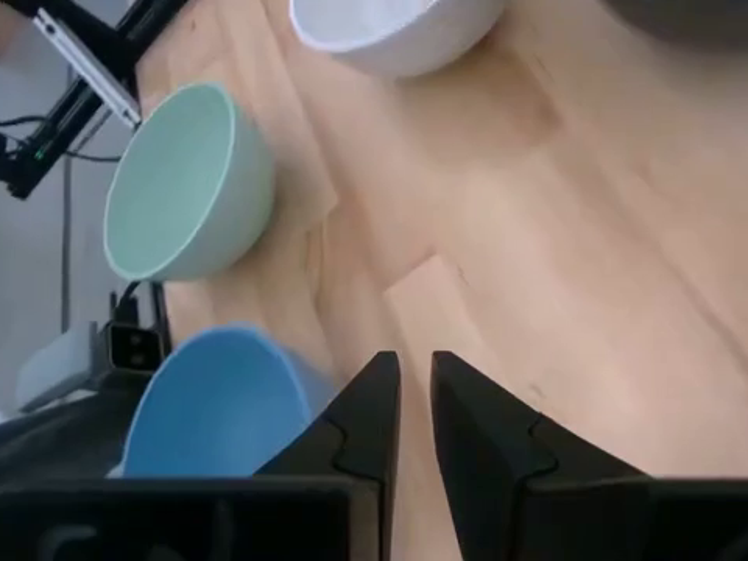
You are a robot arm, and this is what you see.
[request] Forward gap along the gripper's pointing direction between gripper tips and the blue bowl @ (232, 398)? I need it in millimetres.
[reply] The axial distance from the jaws to the blue bowl @ (232, 398) is 169 mm.
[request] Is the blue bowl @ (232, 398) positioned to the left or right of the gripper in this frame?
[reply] To center on the blue bowl @ (232, 398), the arm must translate left.
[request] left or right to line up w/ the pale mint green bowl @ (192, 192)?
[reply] Aligning the TCP with the pale mint green bowl @ (192, 192) requires a shift to the left.
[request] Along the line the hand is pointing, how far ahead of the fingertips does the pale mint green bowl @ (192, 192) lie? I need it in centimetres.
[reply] Depth-wise, along the approach, the pale mint green bowl @ (192, 192) lies in front of the fingers by 31.8 cm.
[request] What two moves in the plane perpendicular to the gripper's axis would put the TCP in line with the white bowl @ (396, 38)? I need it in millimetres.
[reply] To line the gripper up with the white bowl @ (396, 38) in its own frame, it should move 1 mm right and 83 mm up.
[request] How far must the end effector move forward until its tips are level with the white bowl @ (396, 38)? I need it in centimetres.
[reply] Counting only the direction the gripper points, the white bowl @ (396, 38) is ahead of the jaw tips by 19.1 cm.
